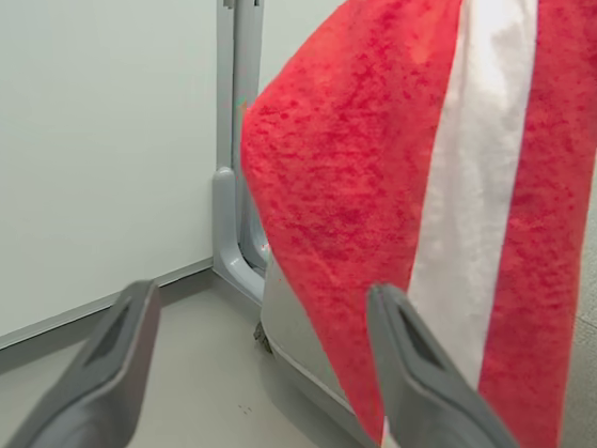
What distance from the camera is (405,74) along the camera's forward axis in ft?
0.73

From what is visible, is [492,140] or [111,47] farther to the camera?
[111,47]

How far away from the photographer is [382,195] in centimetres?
23.2

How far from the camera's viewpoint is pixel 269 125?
0.25m

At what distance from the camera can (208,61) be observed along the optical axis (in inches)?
31.12

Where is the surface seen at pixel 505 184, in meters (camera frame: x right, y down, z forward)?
(0.078, -0.014, 0.208)

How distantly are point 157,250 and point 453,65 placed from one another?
2.305 ft

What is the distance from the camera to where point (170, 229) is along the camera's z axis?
33.32 inches

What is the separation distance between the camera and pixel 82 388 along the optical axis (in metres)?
0.08

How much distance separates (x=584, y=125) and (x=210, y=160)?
699 millimetres

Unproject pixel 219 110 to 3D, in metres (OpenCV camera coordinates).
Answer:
(-0.122, -0.173, 0.832)

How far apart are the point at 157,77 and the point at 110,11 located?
10.3cm

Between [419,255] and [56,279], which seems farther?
[56,279]

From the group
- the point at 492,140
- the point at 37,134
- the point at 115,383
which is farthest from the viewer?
the point at 37,134

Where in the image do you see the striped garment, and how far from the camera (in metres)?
[419, 171], 0.222 metres

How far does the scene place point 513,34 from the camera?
8.19 inches

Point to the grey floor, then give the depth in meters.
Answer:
[204,436], 0.674 meters

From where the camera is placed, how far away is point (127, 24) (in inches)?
27.03
